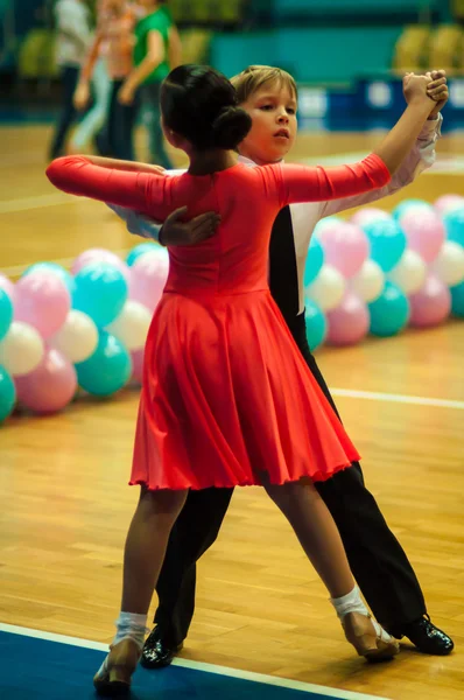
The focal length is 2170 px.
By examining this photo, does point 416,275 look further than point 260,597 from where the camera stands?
Yes

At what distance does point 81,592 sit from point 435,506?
1.41 m

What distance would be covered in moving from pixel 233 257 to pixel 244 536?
2.07 m

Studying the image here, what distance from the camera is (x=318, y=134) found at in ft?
81.6

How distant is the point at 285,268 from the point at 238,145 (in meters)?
0.29

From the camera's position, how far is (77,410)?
27.7 feet

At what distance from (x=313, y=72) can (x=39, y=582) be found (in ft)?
86.4

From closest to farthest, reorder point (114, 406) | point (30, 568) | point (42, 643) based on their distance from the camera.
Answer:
point (42, 643) < point (30, 568) < point (114, 406)

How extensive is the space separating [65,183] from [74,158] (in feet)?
0.19

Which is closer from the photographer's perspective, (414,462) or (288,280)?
(288,280)

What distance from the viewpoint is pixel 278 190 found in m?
4.07

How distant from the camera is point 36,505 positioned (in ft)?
21.5

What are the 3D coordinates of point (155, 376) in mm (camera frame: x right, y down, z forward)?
(-146, 50, 4149)

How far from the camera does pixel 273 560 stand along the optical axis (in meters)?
5.72

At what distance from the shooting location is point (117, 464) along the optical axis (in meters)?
7.23

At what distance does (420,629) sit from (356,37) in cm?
2659

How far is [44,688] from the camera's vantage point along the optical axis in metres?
4.37

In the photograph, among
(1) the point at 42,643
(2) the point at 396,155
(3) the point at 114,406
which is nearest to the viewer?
(2) the point at 396,155

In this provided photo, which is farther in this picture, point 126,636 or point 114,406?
point 114,406

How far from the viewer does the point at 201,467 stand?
13.5 feet

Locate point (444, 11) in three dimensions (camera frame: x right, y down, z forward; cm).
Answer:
(294, -468, 2995)

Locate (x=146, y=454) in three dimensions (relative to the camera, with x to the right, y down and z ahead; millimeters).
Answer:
(-164, 199, 4143)

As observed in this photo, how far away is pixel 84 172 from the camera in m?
4.11
